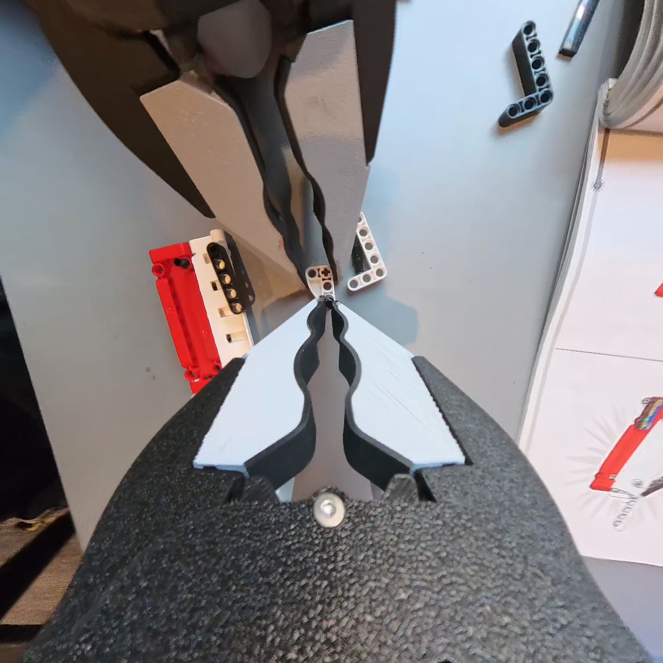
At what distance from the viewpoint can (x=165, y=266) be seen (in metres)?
0.162

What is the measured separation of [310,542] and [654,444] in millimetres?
235

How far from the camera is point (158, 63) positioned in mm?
77

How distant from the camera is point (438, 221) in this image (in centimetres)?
15.8

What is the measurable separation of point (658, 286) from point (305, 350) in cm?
19.6

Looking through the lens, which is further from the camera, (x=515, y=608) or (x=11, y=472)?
(x=11, y=472)

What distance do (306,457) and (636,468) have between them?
22.3 centimetres

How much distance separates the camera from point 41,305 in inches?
6.98

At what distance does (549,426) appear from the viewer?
171 millimetres

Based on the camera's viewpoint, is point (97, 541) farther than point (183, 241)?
No

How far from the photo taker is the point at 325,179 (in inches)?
4.33

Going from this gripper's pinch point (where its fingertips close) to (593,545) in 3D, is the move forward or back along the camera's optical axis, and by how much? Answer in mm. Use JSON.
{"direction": "forward", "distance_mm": 28}

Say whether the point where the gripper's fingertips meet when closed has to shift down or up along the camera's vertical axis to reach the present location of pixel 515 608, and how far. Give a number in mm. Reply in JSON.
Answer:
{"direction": "down", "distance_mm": 55}

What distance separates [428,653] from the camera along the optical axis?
0.121 feet

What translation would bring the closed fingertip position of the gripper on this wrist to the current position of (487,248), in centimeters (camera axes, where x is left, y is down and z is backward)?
(-8.9, -3.3, -0.6)

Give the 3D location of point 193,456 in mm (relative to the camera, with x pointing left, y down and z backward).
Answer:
(32, 29, -64)

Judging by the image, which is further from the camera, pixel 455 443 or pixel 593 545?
pixel 593 545

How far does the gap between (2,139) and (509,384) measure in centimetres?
33.6

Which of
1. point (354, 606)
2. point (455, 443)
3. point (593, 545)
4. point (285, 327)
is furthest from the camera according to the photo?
point (593, 545)

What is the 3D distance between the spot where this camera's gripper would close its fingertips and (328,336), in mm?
26

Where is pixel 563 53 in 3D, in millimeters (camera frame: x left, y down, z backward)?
(-118, -142, -142)

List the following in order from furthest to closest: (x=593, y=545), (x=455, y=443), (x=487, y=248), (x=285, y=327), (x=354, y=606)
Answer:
(x=593, y=545) → (x=487, y=248) → (x=285, y=327) → (x=455, y=443) → (x=354, y=606)

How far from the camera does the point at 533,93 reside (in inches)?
5.48

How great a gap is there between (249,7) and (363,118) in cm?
4.5

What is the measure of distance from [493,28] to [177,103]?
166 mm

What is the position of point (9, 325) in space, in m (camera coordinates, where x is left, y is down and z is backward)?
(0.214, -0.004, -0.184)

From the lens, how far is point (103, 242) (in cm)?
17.0
